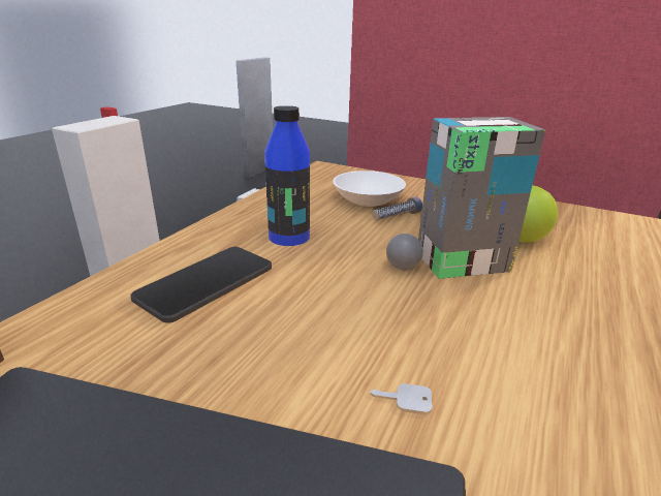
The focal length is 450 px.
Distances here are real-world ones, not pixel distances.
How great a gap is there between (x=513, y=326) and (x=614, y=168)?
0.580m

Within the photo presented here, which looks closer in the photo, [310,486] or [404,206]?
[310,486]

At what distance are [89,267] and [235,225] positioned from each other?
1.509m

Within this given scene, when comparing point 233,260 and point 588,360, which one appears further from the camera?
point 233,260

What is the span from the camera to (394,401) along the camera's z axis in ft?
1.135

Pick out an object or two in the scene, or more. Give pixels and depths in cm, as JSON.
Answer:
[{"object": "bottle", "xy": [287, 180], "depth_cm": 53.5}, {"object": "bowl", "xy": [369, 186], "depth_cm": 75.7}, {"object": "key", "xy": [409, 398], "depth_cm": 34.5}, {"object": "bolt", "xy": [400, 209], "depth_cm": 65.5}]

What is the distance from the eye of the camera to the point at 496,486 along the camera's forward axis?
285mm

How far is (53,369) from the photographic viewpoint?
0.369 meters

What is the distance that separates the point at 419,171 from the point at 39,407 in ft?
2.807

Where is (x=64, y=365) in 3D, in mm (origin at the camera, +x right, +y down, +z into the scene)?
(-223, 98, 374)

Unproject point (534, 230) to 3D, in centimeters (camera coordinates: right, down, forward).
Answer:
(25.7, -2.1, 56.3)

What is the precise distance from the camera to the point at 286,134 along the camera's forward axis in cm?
52.1

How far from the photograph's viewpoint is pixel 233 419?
0.313 m

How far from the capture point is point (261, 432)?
30.3 cm

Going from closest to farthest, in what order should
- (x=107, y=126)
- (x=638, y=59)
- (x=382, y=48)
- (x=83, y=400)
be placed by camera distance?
1. (x=83, y=400)
2. (x=638, y=59)
3. (x=382, y=48)
4. (x=107, y=126)

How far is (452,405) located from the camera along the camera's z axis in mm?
344

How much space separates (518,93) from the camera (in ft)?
2.816

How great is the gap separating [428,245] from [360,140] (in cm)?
57.5
